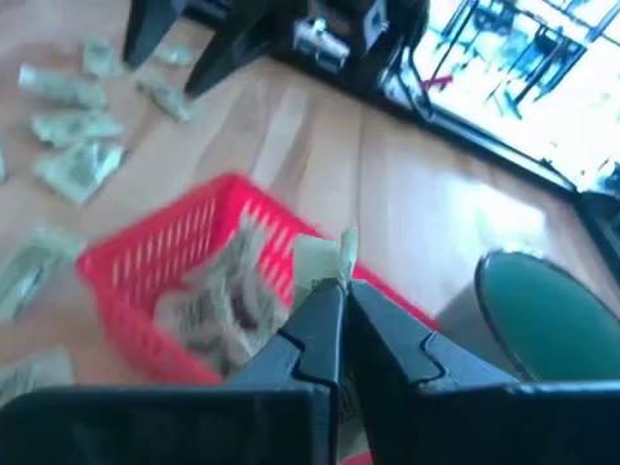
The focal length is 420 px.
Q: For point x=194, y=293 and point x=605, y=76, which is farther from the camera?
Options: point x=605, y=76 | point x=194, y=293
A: point x=605, y=76
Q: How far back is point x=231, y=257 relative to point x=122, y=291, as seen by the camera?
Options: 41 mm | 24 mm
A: 41 mm
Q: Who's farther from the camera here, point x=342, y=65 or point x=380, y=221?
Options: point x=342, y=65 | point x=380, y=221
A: point x=342, y=65
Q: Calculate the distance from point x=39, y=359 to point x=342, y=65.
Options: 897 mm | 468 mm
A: 468 mm
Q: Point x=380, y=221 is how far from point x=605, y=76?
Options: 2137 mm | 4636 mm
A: 4636 mm
